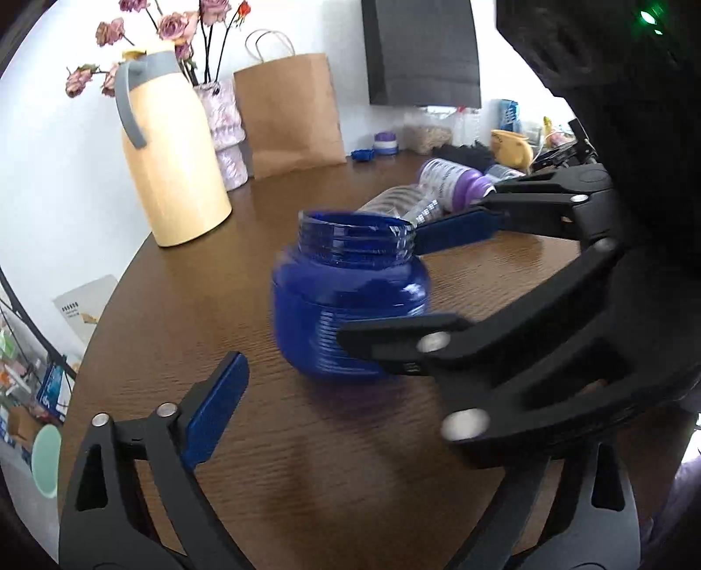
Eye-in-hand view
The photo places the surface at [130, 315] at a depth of 22.5 cm.
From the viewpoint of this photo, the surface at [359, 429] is 13.4 cm away.
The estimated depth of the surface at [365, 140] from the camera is 60.1 cm.
